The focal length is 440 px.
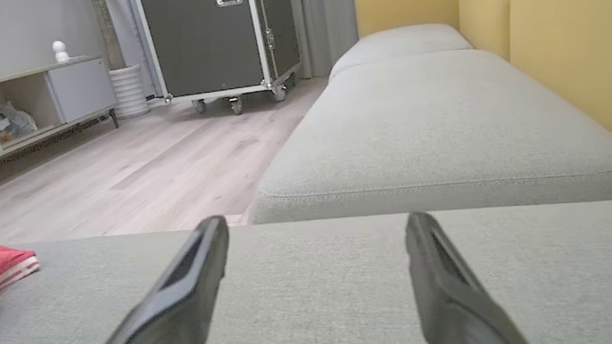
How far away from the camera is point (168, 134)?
262.7 centimetres

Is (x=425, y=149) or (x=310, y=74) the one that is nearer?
(x=425, y=149)

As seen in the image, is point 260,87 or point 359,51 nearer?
point 359,51

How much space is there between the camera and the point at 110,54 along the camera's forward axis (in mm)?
3242

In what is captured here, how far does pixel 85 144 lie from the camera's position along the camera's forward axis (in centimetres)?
273.3

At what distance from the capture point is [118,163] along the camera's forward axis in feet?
7.237

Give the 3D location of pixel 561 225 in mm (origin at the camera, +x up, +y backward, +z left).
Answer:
(-46, -368, -217)

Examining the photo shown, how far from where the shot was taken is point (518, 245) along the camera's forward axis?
1.131 feet

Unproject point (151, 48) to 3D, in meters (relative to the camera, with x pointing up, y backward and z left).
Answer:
(0.748, -2.718, 0.938)

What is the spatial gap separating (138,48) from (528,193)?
146.62 inches

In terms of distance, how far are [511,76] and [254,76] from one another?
73.48 inches

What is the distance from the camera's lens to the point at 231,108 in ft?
9.774

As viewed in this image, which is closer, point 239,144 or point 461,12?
point 239,144

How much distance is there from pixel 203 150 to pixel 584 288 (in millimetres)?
2006

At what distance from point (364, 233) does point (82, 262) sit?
0.289 metres

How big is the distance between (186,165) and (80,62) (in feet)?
4.196

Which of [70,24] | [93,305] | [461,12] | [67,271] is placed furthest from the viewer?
[70,24]

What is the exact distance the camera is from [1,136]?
7.745 ft

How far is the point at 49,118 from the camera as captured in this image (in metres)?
2.579

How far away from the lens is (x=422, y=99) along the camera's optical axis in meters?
0.851

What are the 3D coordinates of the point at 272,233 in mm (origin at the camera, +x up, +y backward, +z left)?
(-62, -446, 34)

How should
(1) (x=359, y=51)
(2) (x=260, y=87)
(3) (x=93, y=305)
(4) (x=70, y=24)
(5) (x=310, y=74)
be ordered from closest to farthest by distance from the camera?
(3) (x=93, y=305), (1) (x=359, y=51), (2) (x=260, y=87), (4) (x=70, y=24), (5) (x=310, y=74)

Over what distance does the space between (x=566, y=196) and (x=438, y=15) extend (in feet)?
7.383
